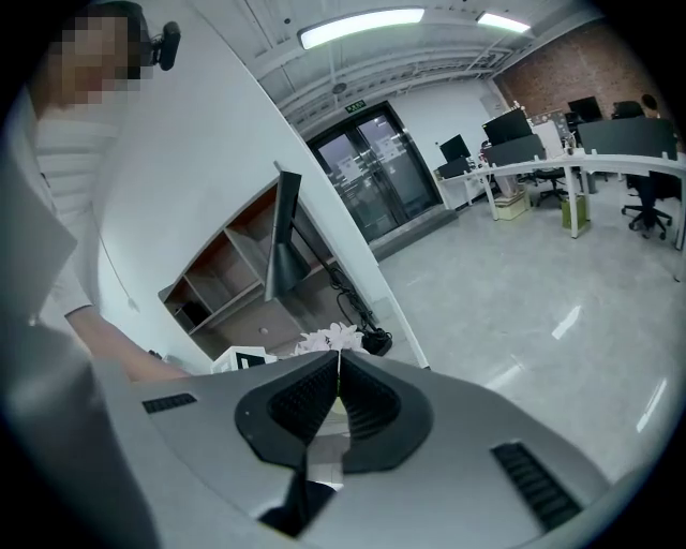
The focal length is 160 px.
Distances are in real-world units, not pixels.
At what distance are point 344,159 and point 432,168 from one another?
1.736 metres

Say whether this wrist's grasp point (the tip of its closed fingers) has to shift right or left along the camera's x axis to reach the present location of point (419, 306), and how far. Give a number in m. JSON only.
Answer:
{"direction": "right", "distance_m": 0.756}

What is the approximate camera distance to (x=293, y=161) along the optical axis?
1.667ft

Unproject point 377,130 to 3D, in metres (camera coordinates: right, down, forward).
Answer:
(0.680, -2.745, 2.524)

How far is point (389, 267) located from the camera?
2.499 meters

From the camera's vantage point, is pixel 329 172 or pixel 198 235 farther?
pixel 329 172

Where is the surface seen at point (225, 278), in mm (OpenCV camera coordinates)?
(-544, 32, 656)

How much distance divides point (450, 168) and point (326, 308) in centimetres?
309.0

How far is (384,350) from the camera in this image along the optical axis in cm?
42.2

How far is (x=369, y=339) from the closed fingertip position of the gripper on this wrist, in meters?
0.404

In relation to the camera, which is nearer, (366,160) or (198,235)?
(198,235)

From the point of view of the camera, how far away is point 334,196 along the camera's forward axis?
56.1 cm

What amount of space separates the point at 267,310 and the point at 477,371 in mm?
1234

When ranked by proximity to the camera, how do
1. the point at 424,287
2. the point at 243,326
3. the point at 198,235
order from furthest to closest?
the point at 424,287 > the point at 243,326 > the point at 198,235

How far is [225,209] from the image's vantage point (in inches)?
21.57

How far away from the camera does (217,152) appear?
1.562ft

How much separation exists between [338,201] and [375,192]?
2.802 metres

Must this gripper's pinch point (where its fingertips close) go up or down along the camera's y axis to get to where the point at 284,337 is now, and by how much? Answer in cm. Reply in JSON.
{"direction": "down", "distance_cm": 28.1}

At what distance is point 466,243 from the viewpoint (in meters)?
1.839

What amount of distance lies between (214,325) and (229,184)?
719 millimetres

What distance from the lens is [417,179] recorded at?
280.9 cm

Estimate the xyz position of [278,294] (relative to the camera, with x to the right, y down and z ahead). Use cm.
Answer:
(-15.7, 5.6, 37.7)

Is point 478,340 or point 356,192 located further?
point 356,192

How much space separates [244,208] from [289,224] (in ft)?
0.727

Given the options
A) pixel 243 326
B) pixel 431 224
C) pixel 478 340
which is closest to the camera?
pixel 243 326

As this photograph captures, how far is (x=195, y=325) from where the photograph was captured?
60.8cm

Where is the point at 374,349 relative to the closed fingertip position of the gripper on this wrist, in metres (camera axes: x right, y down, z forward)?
(0.099, 0.171, 0.329)
